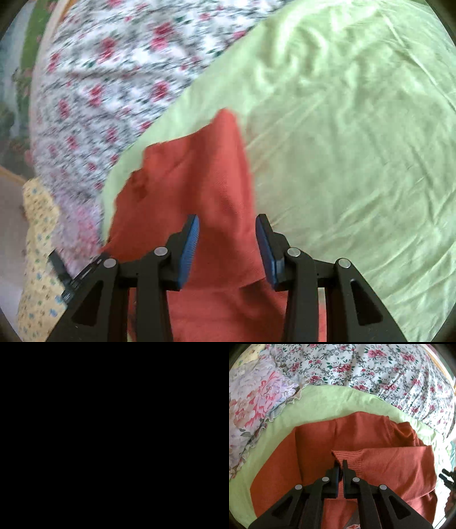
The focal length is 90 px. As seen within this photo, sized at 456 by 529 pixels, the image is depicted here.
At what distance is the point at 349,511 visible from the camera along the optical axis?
0.411ft

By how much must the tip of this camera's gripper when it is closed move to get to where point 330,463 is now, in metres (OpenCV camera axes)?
(-0.020, 0.011, 0.036)

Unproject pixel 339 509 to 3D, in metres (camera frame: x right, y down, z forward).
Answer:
(-0.001, 0.126, 0.123)

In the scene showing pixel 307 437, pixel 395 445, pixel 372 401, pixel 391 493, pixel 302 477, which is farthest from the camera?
pixel 372 401

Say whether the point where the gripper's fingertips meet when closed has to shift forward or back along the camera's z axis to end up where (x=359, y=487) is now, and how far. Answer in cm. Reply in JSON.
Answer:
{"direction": "back", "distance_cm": 6.5}

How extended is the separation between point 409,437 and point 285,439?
35.0cm

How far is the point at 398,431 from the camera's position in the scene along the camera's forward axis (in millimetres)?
232

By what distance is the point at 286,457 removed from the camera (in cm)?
15.1

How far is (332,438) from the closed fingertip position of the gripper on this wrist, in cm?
7.4

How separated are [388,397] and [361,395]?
113 mm

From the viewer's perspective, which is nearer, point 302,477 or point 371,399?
point 302,477

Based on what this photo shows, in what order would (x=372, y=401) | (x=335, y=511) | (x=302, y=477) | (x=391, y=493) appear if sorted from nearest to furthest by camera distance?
(x=391, y=493), (x=335, y=511), (x=302, y=477), (x=372, y=401)

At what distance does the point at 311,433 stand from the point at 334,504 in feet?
0.498

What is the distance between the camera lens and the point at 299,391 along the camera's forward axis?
0.774 feet

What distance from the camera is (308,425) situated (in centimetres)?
19.5

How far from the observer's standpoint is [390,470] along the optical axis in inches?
6.20

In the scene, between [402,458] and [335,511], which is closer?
[335,511]

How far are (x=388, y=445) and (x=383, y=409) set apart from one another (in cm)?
13.6

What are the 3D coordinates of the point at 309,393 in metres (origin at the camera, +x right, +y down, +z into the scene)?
(-0.101, -0.148, 0.243)

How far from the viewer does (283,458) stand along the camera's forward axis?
14.9 centimetres

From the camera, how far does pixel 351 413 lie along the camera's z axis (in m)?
0.240

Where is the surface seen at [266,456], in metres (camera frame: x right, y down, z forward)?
(-0.171, 0.038, 0.149)

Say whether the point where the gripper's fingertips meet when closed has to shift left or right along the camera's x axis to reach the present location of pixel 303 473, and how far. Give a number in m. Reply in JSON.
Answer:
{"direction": "left", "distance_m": 0.070}

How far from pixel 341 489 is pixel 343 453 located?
0.182 ft

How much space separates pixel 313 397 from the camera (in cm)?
23.9

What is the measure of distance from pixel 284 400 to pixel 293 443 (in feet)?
0.536

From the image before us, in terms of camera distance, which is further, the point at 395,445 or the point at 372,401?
the point at 372,401
